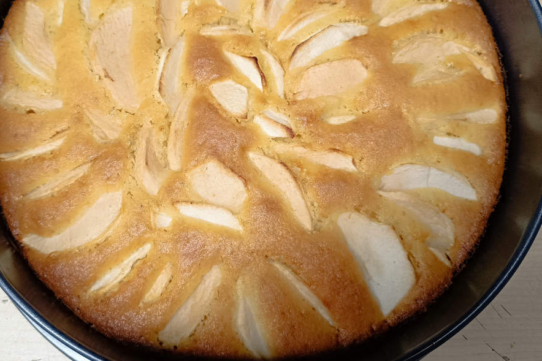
Operator: How much distance separates the camera from the apple cake at (246,114)? Tell me briefly.
Robot: It's roughly 13.5in from the lens.
Operator: What distance separates the apple cake at (246,114) from the apple slice at (379,258)? Tell me briefly.
Robot: approx 3.8in
Operator: Quick one: depth of the apple slice at (379,258)? Tell me briefly.
Robot: Roughly 12.9in from the viewpoint.
Operator: Given 6in, is the spot at pixel (193,238) nearer the camera than that? (Y/N)
Robot: N
Operator: I'm wondering how far the spot at pixel (171,282) is from the spot at pixel (254,180). Tell me briefly.
Robot: It's about 2.5in.
Operator: camera to the spot at pixel (262,80) distance pls
Tell me briefly.
Robot: The camera is 13.5in from the spot at pixel (262,80).
